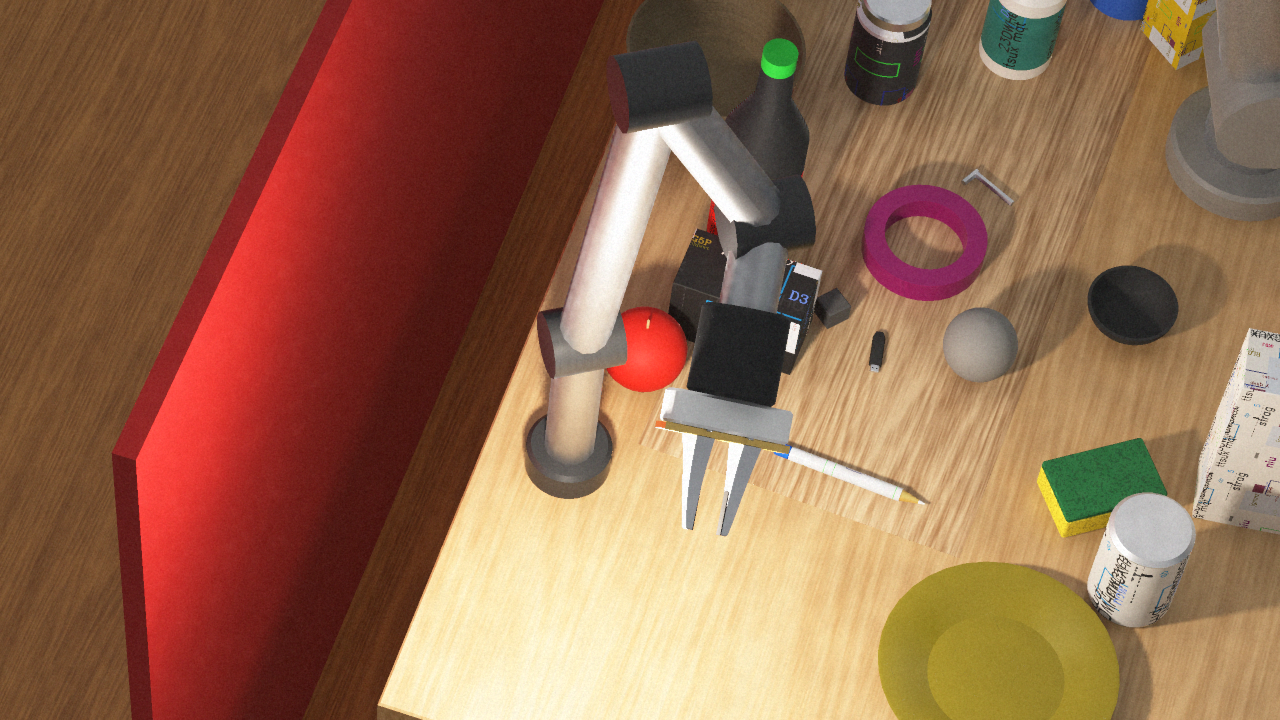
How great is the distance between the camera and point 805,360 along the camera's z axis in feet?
10.956

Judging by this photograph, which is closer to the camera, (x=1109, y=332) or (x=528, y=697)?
(x=528, y=697)

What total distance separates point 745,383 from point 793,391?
55.3 cm

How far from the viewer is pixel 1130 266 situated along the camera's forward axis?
11.120ft

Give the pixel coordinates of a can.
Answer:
(1141, 559)

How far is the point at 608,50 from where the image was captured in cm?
454.2

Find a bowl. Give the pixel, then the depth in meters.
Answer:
[1132, 305], 3.396 meters

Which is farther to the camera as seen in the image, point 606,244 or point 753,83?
point 753,83

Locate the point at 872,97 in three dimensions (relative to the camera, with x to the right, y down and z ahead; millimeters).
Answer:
(217, -245, 3489)

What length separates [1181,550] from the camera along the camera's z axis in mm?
3132

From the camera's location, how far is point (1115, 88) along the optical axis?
353.7 centimetres

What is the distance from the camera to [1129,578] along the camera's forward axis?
3148 millimetres

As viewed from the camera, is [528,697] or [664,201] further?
[664,201]

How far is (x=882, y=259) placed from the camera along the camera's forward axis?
3.377 metres

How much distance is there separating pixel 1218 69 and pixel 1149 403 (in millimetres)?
311

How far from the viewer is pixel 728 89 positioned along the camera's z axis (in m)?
3.495

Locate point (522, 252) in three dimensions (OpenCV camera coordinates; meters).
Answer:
(-0.137, -0.126, 4.368)

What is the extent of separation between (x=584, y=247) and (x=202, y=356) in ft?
1.101

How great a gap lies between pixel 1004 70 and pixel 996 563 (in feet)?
1.791
